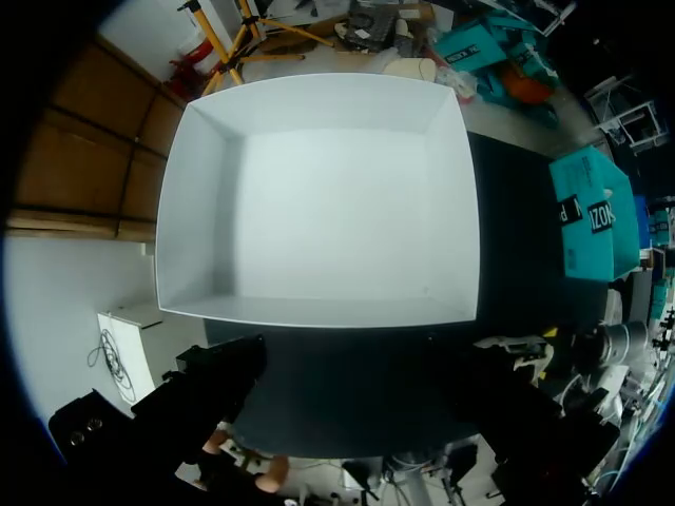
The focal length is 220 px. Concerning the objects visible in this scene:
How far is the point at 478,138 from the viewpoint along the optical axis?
344 millimetres

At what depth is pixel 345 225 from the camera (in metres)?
0.342

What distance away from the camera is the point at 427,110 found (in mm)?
260

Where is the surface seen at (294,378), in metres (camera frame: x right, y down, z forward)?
(-0.087, 0.209, 0.346)

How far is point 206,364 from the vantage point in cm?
6.0

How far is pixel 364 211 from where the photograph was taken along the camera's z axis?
1.122 ft

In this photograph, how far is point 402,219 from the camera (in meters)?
0.343

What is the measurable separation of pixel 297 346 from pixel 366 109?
0.391 metres

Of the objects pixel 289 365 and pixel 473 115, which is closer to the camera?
pixel 289 365

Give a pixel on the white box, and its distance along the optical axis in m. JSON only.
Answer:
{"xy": [316, 201], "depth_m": 0.342}

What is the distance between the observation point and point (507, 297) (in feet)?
1.130

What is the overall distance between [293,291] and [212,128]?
12.43 inches

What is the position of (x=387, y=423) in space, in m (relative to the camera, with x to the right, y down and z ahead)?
(0.085, 0.321, 0.347)

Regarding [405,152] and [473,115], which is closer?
[405,152]

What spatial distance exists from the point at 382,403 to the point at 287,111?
0.522m

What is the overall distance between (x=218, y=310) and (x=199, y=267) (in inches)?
4.39

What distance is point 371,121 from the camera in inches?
12.39

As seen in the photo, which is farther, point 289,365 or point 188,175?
point 289,365

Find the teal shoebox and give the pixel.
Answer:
(591, 227)
